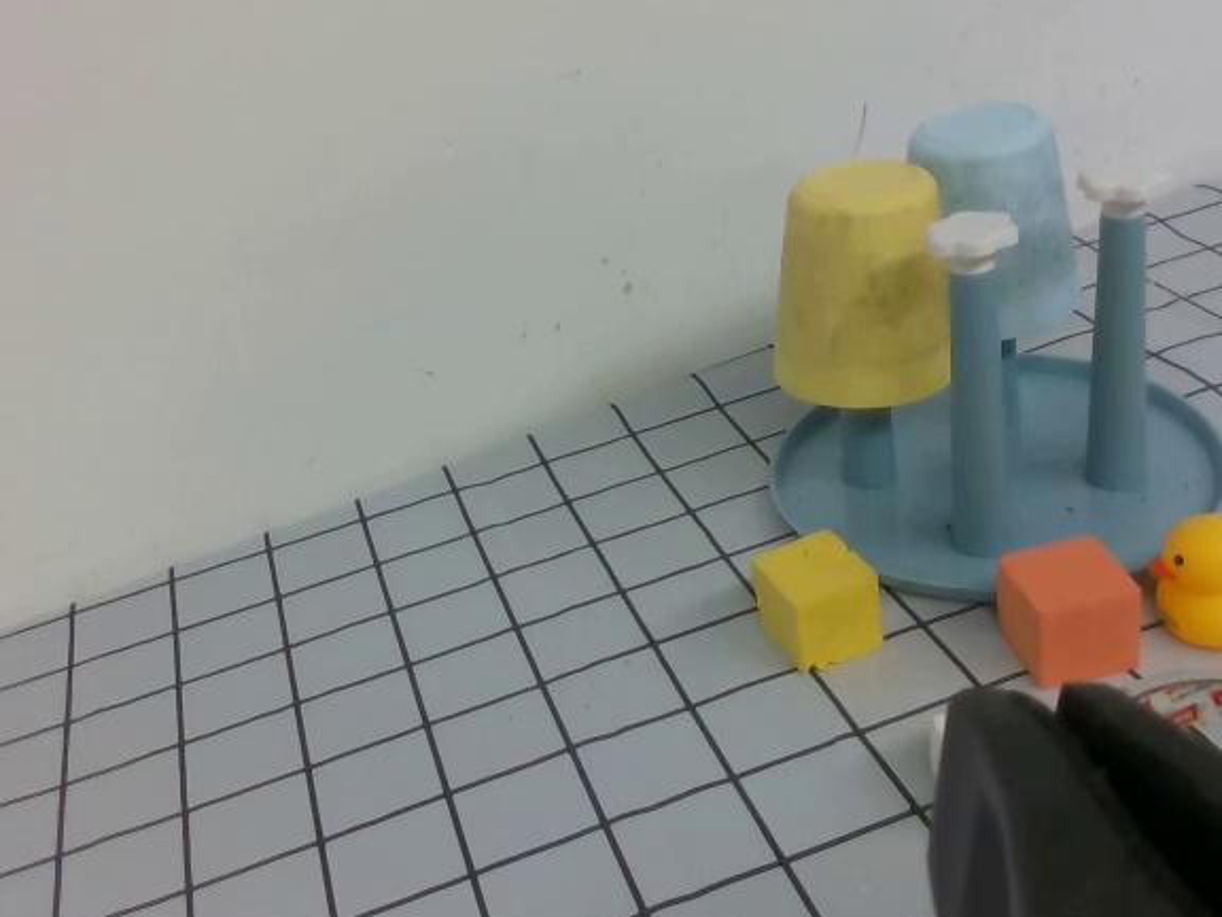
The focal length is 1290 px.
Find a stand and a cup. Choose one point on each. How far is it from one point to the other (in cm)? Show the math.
Stand: at (1161, 446), depth ≈ 55.9 cm
Cup: at (1000, 175), depth ≈ 51.5 cm
Difference across the image ≈ 13.7 cm
Depth difference = 55.9 - 51.5 = 4.4 cm
Total distance = √(difference across the image² + depth difference²) = √(13.7² + 4.4²) = 14.4 cm
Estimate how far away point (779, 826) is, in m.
0.425
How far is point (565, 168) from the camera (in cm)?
62.4
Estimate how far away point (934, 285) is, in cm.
50.5
